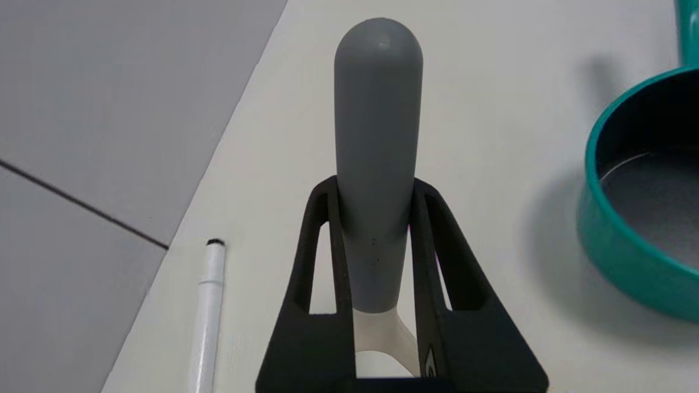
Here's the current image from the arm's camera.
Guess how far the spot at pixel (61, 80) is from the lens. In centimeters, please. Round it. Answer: approximately 25 cm
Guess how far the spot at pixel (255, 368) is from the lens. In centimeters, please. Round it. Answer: approximately 26 cm
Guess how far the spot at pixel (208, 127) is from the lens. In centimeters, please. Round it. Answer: approximately 37 cm
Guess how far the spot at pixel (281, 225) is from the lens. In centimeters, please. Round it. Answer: approximately 31 cm
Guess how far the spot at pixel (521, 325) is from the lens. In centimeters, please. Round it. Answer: approximately 22 cm
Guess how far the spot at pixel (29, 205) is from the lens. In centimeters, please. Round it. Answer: approximately 24 cm
